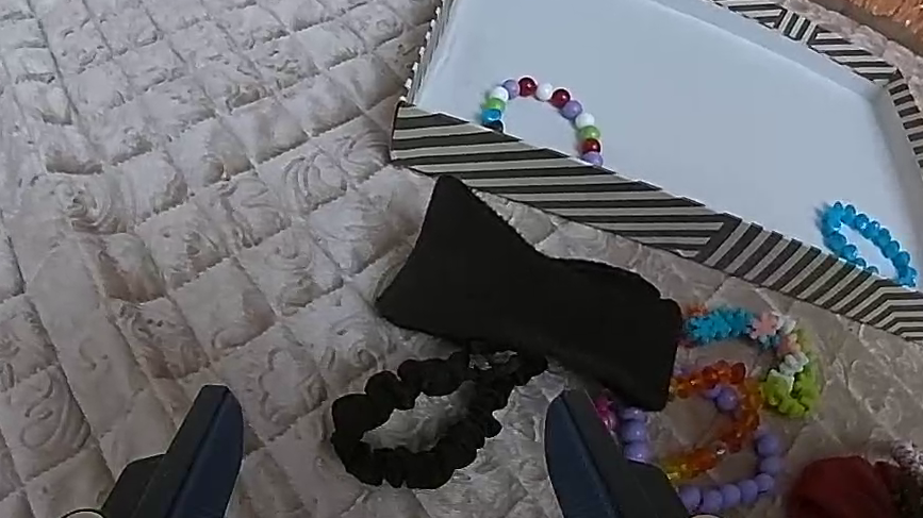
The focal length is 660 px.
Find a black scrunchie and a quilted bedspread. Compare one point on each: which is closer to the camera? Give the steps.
Black scrunchie: at (491, 380), depth ≈ 21.3 cm
Quilted bedspread: at (82, 188), depth ≈ 25.9 cm
Comparison: 21.3 < 25.9
Closer: black scrunchie
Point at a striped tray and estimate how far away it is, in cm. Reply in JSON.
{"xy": [438, 145], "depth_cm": 27.4}
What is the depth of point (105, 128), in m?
0.285
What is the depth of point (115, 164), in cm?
27.2
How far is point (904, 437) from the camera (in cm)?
23.5
